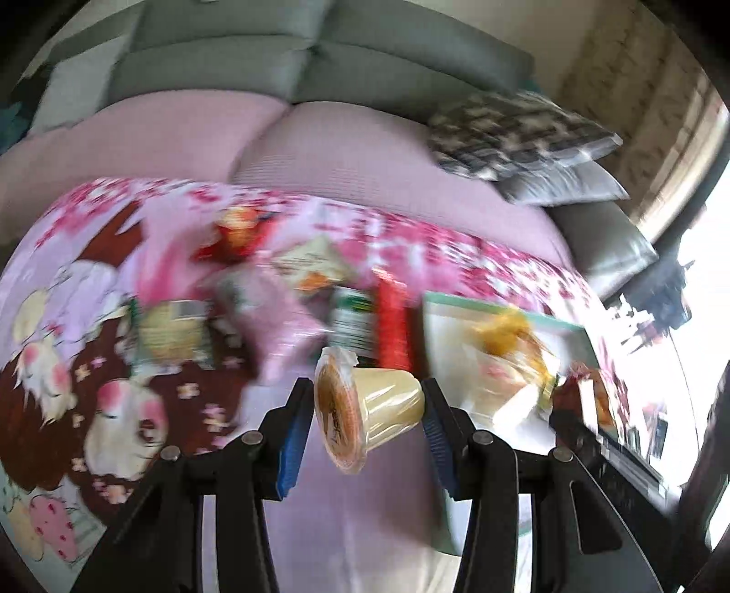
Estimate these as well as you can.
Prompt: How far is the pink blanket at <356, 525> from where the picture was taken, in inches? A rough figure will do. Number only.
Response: 6

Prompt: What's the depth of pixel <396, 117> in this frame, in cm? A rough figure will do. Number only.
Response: 67

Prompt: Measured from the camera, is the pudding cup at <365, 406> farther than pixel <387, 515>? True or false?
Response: false

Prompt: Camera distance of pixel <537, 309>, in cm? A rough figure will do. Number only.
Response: 36

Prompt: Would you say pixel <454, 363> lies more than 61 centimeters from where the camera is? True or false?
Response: false

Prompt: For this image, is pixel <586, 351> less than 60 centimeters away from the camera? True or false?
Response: true

